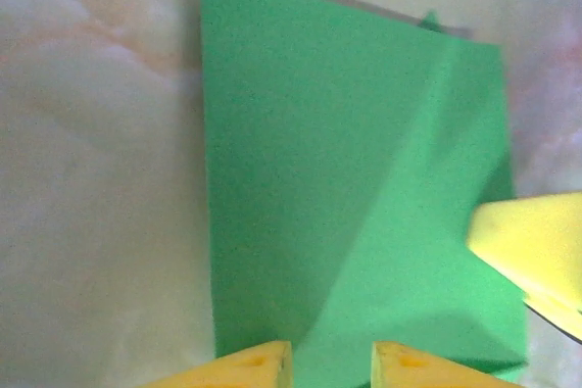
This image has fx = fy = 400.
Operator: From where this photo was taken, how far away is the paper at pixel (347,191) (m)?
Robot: 0.100 m.
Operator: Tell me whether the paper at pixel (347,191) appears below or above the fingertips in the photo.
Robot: Above.
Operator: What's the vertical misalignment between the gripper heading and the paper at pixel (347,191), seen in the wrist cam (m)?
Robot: Up by 0.028 m.
